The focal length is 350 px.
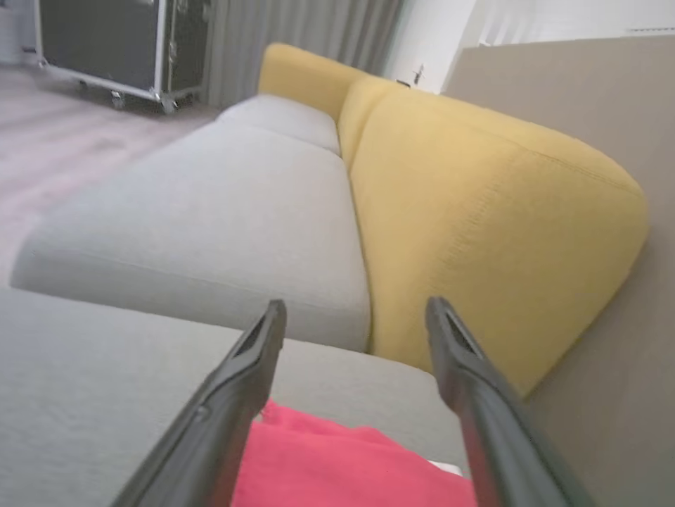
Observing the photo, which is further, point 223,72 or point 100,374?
point 223,72

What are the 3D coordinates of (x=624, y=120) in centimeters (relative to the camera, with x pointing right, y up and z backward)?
(52.0, 24.2, -61.3)

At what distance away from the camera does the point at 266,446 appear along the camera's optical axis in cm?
22.0

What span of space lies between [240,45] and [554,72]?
2.989m

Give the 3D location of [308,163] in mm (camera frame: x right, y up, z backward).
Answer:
(-96, 299, -1185)

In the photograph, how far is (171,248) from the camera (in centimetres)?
54.6

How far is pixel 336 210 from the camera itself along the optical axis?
900mm

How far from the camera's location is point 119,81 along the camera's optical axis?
222.6 cm

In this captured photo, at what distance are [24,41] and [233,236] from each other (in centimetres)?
326.4

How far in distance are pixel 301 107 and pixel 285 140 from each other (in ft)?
3.556

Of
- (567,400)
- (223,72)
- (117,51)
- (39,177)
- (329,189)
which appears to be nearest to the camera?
(567,400)

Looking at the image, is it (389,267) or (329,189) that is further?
(329,189)

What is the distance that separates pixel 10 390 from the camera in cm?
26.0

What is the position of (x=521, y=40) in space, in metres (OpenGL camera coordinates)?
(0.758, 0.877, -1.443)

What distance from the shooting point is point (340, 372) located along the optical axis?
1.325 feet

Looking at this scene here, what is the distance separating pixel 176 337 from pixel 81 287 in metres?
0.236

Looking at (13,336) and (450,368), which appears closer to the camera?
(450,368)

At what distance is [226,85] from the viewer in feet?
10.728

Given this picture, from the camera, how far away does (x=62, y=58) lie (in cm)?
215.4

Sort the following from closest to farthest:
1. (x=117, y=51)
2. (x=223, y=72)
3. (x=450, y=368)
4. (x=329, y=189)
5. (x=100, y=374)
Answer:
(x=450, y=368), (x=100, y=374), (x=329, y=189), (x=117, y=51), (x=223, y=72)

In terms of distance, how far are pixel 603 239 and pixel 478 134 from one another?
23.2 centimetres

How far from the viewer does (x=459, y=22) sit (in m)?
1.560

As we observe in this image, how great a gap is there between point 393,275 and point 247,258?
252 millimetres
